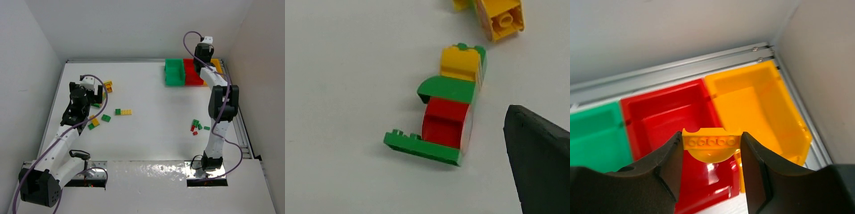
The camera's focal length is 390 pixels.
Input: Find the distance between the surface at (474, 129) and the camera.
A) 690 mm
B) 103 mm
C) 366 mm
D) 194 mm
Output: C) 366 mm
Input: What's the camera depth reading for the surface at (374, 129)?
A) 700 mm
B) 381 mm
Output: B) 381 mm
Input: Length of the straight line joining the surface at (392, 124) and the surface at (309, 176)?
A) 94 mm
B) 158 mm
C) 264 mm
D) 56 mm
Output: A) 94 mm
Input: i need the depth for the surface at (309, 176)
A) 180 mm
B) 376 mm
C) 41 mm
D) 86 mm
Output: B) 376 mm
